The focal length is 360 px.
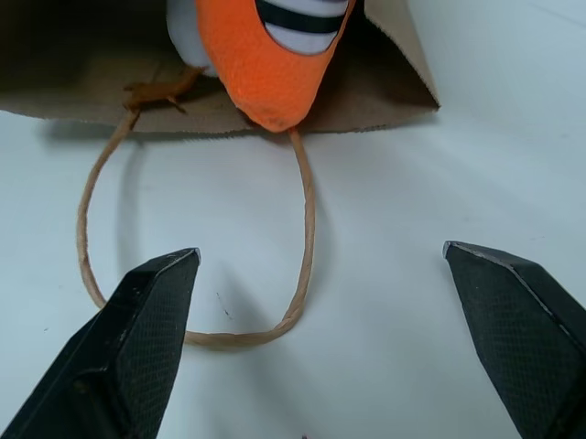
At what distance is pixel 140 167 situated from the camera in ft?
0.522

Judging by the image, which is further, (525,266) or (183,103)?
(183,103)

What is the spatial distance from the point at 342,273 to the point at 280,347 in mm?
32

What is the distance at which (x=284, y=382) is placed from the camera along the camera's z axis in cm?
10.9

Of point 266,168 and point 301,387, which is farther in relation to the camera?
point 266,168

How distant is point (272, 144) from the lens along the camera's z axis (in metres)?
0.160

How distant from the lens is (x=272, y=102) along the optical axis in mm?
134

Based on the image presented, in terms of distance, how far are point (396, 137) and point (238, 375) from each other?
11.5 cm

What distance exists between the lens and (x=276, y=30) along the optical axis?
0.118 meters

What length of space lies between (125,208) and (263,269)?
0.065m

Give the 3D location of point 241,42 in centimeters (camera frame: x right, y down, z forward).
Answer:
(-1.6, -6.1, 12.4)

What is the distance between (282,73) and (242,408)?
0.363ft

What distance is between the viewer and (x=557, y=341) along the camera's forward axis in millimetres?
62

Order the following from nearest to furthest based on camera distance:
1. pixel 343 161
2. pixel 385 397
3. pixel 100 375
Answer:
pixel 100 375, pixel 385 397, pixel 343 161

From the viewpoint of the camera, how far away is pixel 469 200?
0.460ft

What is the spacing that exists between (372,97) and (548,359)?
0.430 feet

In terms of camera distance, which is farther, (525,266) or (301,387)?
(301,387)

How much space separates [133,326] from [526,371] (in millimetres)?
74

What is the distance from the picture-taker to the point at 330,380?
0.109m

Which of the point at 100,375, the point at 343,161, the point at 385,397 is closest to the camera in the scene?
the point at 100,375

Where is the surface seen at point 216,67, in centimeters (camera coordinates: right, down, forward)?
(-2.7, -5.7, 13.6)

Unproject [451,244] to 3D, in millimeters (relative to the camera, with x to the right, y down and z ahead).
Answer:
(45, 7, 100)

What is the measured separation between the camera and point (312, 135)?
162mm
